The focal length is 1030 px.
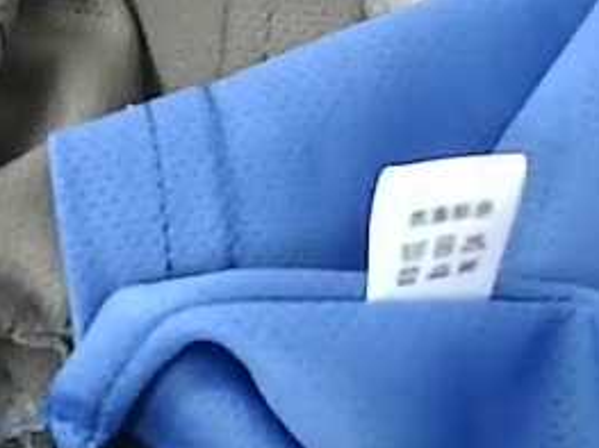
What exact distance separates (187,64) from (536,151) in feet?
0.141

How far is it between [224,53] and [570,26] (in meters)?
0.040

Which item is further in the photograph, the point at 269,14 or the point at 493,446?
the point at 269,14

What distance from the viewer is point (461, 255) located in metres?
0.103

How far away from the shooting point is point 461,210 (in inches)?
3.88

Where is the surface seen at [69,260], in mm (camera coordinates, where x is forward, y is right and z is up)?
(108, -24, -4)

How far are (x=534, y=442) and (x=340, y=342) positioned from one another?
24 millimetres

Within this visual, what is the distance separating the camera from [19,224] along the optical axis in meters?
0.112

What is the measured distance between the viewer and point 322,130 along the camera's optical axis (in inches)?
4.54

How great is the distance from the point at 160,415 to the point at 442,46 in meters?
0.052

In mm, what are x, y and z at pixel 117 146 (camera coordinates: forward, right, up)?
(109, -19, 8)

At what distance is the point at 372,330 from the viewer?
104 millimetres

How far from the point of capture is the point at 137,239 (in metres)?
0.109

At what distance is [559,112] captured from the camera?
4.82 inches

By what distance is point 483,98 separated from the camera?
4.89 inches

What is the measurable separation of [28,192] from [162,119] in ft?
0.058

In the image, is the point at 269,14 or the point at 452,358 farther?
the point at 269,14

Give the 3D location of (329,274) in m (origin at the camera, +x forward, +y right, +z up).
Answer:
(0.110, 0.003, -0.005)

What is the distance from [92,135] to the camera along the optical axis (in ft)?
0.358

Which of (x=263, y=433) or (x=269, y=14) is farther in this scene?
(x=269, y=14)

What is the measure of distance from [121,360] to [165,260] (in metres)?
0.012
